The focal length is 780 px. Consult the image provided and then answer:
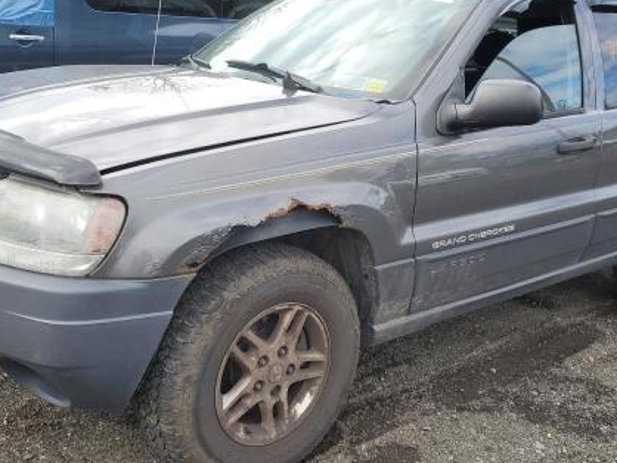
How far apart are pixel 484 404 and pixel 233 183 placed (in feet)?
5.47

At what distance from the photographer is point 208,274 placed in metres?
2.57

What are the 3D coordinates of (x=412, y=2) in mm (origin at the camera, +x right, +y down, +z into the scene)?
(469, -1034, 3488)

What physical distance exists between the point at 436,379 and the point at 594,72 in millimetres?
1690

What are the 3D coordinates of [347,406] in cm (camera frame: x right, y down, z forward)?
(17, 75, 335)

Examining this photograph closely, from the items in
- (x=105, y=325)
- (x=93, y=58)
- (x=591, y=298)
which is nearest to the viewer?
(x=105, y=325)

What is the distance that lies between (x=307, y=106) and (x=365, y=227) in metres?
0.52

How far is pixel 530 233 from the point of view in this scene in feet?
11.4

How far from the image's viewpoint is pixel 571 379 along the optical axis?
3.74 meters

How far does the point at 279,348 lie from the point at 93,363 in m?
0.66

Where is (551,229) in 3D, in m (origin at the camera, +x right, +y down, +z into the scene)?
(1.13, -0.01, 3.57)

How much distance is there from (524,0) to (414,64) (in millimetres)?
750

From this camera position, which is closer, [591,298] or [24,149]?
[24,149]

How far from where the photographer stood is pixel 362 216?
2790 millimetres

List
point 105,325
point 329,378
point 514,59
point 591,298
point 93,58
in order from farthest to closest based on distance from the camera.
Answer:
point 93,58 → point 591,298 → point 514,59 → point 329,378 → point 105,325

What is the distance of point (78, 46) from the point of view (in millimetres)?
6347

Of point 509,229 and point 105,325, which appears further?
point 509,229

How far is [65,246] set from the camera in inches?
90.7

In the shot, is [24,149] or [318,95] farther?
[318,95]

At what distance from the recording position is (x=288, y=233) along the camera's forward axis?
2674 millimetres

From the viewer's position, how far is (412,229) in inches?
118

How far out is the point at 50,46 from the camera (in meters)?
6.21

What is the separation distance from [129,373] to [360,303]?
38.8 inches
